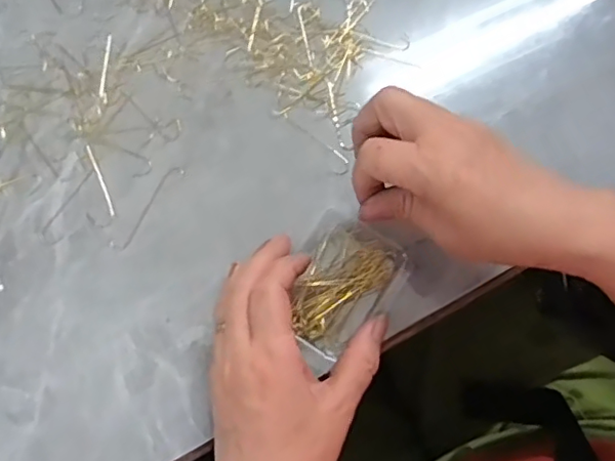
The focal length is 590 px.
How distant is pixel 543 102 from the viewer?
1.321 ft

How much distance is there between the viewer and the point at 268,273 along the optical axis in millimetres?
333

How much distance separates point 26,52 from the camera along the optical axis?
0.44m

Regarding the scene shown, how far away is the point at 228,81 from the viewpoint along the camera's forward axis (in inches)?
16.67

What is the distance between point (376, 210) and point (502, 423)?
27.7 cm

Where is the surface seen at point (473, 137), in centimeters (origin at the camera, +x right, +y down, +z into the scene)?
(8.6, -4.8, 29.6)

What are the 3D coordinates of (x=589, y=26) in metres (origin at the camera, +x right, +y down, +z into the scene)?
(0.220, -0.159, 0.427)

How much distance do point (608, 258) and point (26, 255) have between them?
1.120ft

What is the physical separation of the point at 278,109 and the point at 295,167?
46mm

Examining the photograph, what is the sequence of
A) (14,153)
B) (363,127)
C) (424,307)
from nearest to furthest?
(363,127)
(424,307)
(14,153)

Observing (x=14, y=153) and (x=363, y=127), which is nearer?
(x=363, y=127)

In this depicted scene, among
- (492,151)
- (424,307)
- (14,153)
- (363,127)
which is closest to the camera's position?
(492,151)

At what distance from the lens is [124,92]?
0.42 metres

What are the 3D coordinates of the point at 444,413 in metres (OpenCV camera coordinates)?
(0.127, 0.167, 0.551)

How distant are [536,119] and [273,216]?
0.20m

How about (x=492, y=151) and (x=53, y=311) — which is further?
(x=53, y=311)

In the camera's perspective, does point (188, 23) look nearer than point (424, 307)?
No

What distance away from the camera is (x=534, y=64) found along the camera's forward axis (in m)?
0.42

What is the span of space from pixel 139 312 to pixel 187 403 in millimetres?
61

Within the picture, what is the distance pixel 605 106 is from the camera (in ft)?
1.32

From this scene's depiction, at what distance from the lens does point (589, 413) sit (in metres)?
0.48

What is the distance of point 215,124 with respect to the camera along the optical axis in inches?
16.31

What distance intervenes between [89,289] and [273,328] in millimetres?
138
